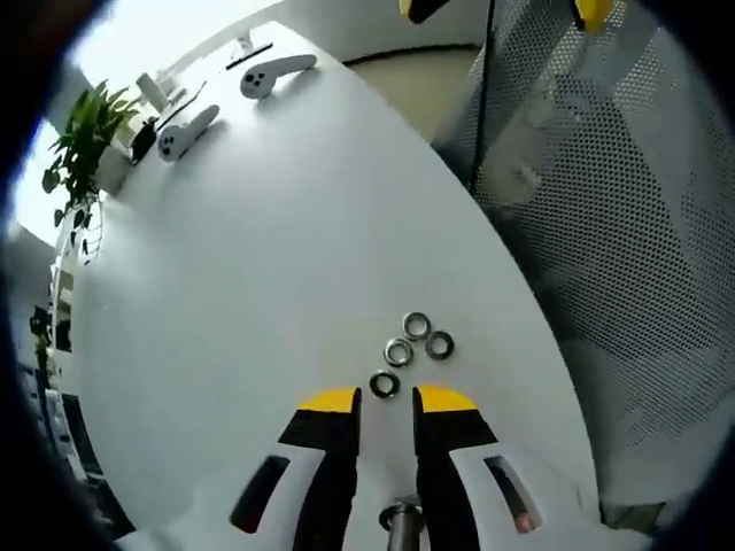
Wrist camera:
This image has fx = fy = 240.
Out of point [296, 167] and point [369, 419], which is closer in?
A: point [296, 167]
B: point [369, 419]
B
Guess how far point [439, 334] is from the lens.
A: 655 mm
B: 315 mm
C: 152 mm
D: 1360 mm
C
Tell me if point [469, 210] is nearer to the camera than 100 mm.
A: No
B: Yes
A
